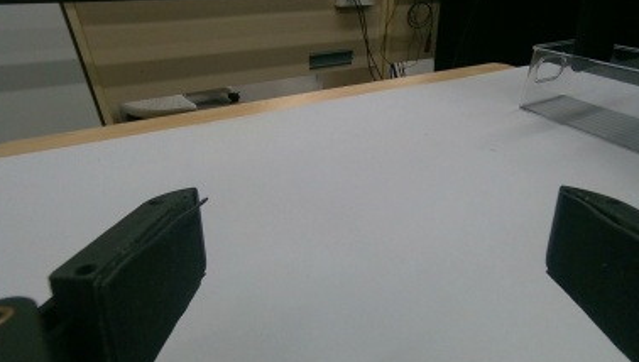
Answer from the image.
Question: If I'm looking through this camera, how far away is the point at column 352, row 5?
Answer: 1512 mm.

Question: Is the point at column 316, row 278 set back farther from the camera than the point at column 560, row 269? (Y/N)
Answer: Y.

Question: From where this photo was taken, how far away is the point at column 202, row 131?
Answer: 388 mm.

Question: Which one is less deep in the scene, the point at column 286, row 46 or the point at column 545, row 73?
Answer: The point at column 545, row 73.

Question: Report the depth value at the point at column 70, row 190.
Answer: 296 mm.

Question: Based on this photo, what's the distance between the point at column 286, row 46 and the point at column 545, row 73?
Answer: 1235 mm.

